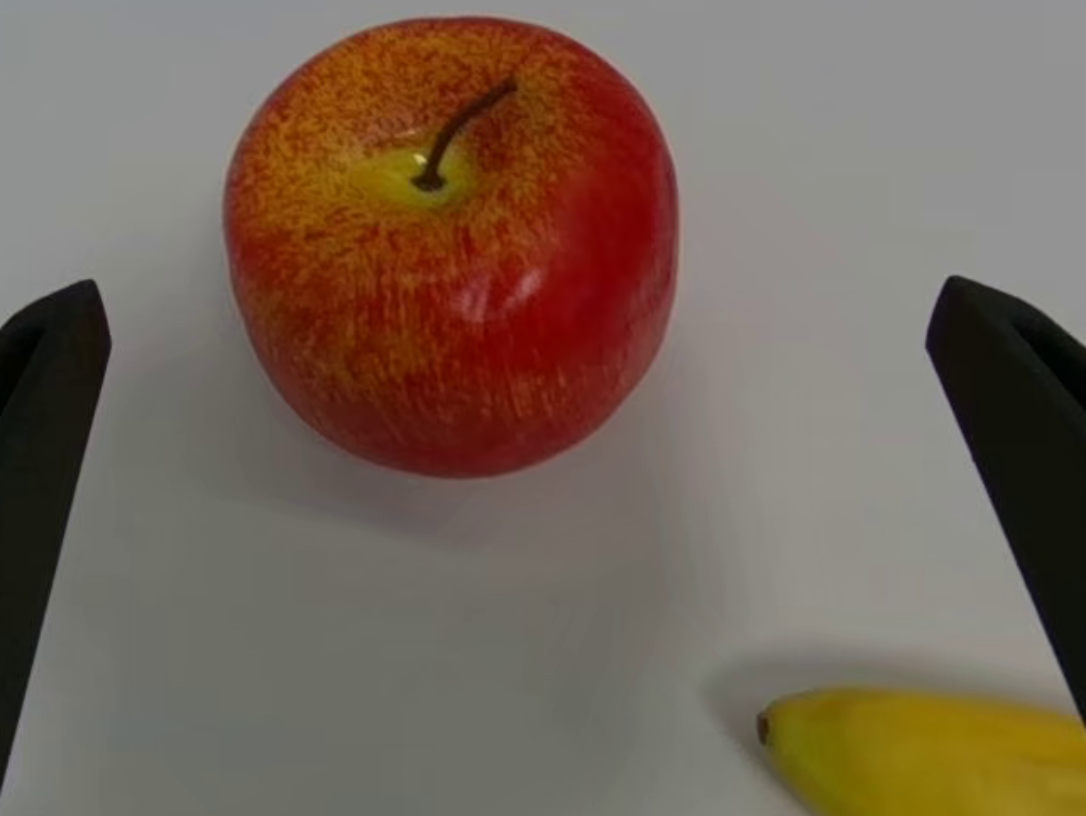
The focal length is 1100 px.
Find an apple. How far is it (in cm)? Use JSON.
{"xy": [452, 246], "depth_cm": 16.8}
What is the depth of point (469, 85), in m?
0.184
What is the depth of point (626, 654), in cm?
20.4
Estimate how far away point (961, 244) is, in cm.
24.4
